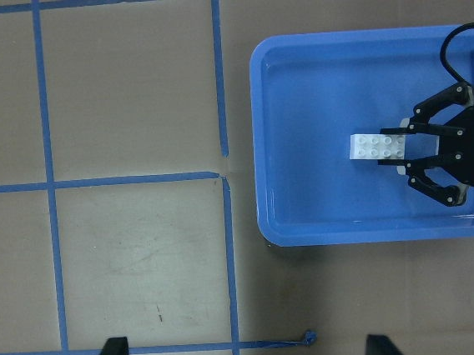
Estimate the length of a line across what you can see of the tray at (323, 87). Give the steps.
Real span ≈ 26.1 cm
Opposite edges: (360, 31), (372, 241)
Span in pixels = √((372 − 360)² + (241 − 31)²) = 210 px
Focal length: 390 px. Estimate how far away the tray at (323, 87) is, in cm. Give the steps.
Depth = focal length × real span ÷ span in pixels = 390 × 26.1 ÷ 210 = 48.5 cm
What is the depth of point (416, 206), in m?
0.520
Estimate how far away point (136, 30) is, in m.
0.517
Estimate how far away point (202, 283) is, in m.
0.536
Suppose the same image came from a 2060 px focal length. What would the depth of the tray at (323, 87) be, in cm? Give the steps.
Depth = focal length × real span ÷ span in pixels = 2060 × 26.1 ÷ 210 = 256.0 cm
